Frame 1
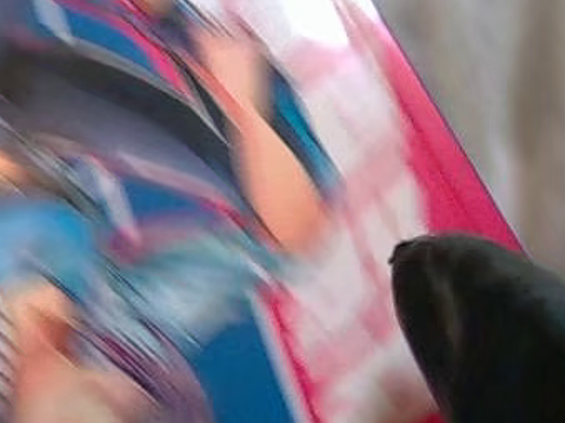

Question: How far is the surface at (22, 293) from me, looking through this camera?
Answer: 13.0 centimeters.

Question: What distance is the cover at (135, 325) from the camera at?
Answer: 12.7 centimeters.

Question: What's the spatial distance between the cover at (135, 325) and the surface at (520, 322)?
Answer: 7.6 centimeters.

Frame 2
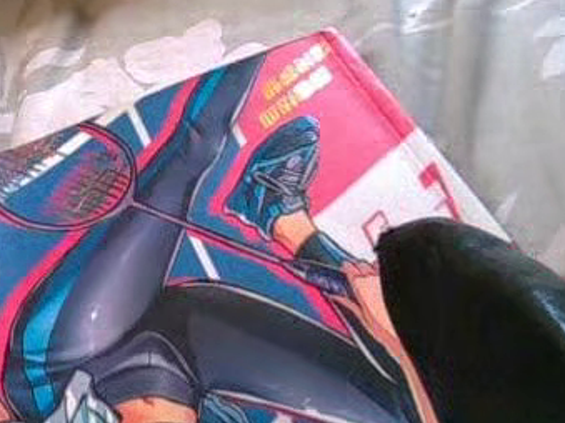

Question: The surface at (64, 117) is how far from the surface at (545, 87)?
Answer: 15.7 centimeters.

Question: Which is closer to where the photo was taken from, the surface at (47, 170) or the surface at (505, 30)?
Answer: The surface at (47, 170).

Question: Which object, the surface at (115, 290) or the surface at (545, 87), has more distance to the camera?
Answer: The surface at (545, 87).

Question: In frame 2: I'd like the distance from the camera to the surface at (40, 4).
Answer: 28.2 centimeters.

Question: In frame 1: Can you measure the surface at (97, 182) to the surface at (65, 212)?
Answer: 0.9 centimeters.

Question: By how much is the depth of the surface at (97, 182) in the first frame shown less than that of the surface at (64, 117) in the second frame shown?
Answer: 9.3 centimeters.

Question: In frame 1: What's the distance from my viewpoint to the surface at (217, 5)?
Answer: 16.4 centimeters.

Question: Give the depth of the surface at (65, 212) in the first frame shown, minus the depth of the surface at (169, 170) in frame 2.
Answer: -6.0 centimeters.

